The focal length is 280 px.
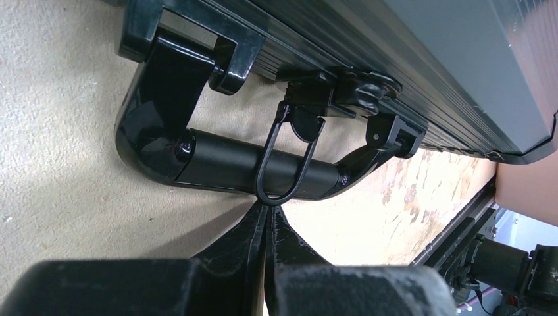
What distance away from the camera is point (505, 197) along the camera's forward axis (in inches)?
18.04

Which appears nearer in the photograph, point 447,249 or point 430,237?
point 430,237

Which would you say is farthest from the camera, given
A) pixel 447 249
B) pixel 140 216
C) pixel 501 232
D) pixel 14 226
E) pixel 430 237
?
pixel 501 232

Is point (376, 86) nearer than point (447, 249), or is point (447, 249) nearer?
point (376, 86)

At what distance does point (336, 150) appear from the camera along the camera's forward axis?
0.195m

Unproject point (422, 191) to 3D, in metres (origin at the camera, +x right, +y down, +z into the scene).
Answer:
(0.149, 0.035, 0.299)

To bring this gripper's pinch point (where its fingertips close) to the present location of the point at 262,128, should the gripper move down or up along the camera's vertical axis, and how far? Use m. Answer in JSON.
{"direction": "up", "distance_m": 0.041}

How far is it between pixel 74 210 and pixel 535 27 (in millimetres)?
175

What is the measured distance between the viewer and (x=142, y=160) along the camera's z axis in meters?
0.099

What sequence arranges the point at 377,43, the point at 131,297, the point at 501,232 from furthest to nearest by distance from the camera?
the point at 501,232 > the point at 377,43 > the point at 131,297

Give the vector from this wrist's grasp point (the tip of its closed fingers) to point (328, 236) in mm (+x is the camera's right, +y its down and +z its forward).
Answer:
(41, 32, 59)

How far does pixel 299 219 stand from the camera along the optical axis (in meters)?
0.184

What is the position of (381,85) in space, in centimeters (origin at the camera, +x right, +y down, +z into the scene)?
(3.4, -2.5, 9.7)

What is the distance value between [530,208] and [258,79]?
1.641ft

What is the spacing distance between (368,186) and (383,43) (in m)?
0.172

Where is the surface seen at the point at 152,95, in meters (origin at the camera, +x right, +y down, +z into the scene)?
(-0.038, -0.019, 0.082)

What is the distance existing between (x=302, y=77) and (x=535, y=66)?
0.086 metres

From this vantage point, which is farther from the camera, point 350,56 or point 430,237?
point 430,237

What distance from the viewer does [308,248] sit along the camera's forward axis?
8.5 cm

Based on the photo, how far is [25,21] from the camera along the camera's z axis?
0.287 feet

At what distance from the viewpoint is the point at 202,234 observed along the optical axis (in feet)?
0.461

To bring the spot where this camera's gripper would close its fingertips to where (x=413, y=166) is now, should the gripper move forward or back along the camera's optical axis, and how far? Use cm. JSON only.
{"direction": "forward", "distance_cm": 12.7}

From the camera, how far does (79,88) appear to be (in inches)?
3.89

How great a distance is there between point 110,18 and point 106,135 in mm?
43

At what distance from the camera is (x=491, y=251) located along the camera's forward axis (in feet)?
1.286

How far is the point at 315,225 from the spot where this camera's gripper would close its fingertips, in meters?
0.060

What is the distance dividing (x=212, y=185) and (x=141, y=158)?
3.2cm
